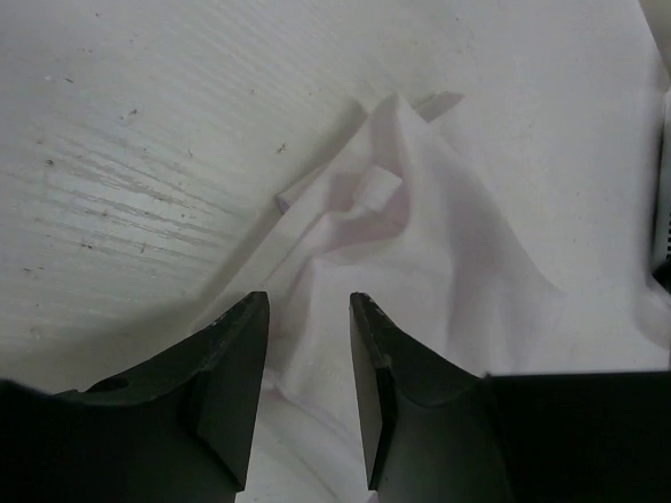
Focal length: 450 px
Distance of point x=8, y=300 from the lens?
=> 111 mm.
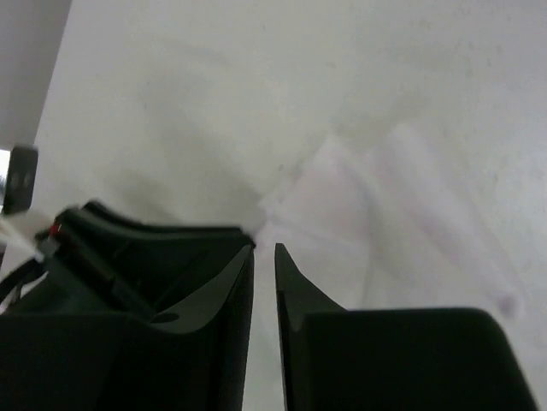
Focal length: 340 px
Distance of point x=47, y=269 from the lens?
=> 188 mm.
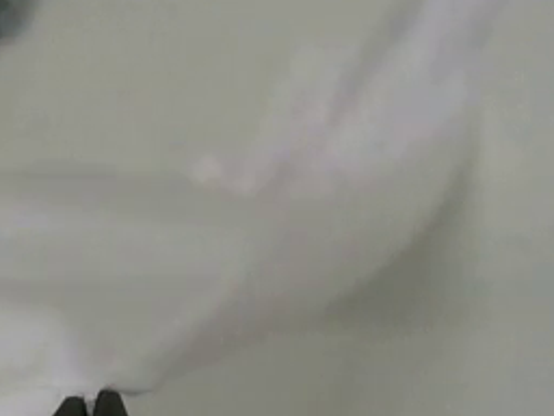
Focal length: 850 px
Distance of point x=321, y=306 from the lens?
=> 545 mm.
